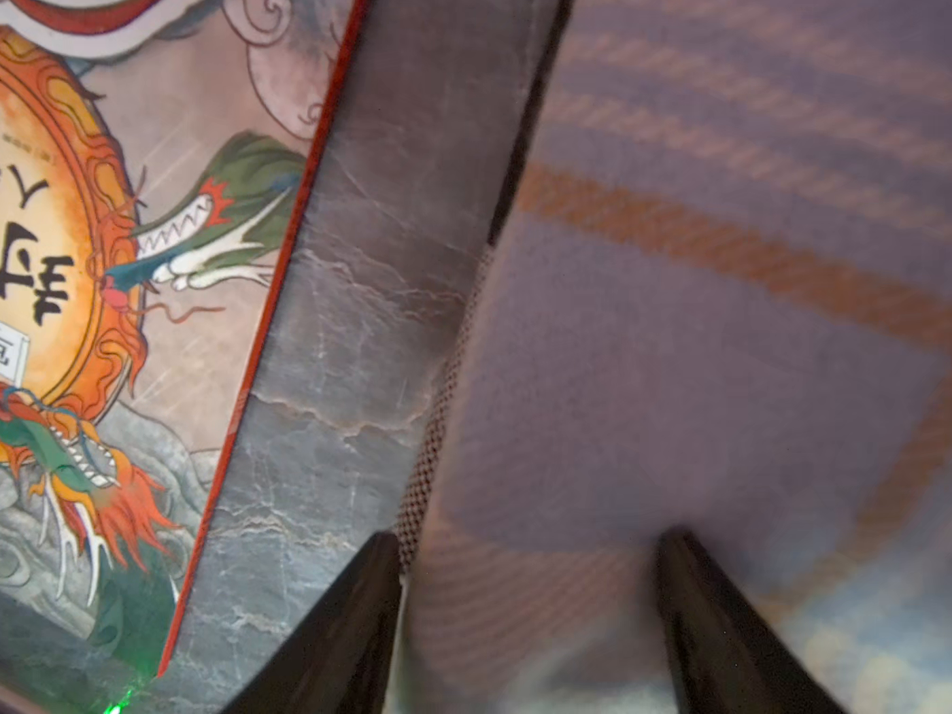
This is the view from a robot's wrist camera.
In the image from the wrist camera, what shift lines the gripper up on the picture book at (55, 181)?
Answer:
113 mm left; 62 mm up
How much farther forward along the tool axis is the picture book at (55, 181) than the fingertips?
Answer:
46 mm
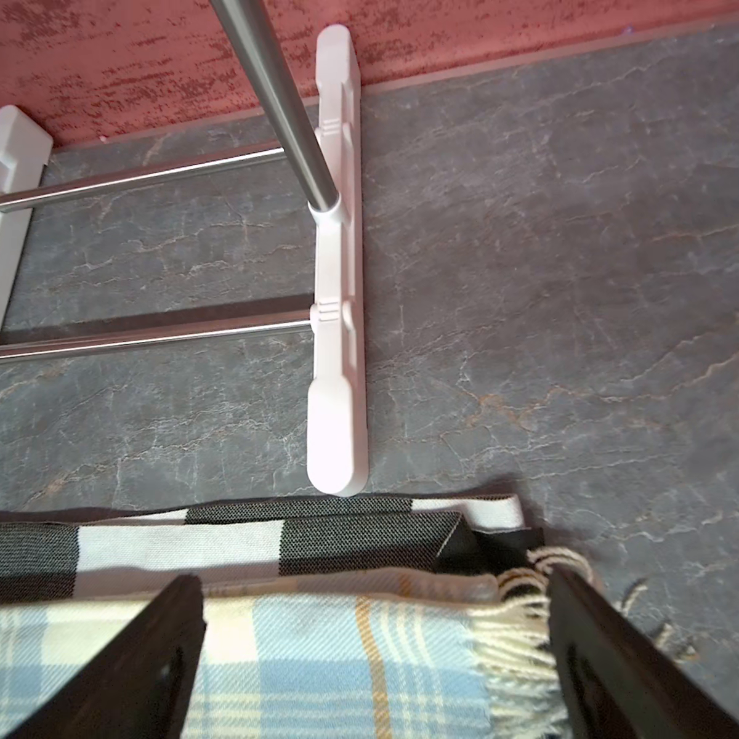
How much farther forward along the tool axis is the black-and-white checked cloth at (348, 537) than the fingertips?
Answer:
141 mm
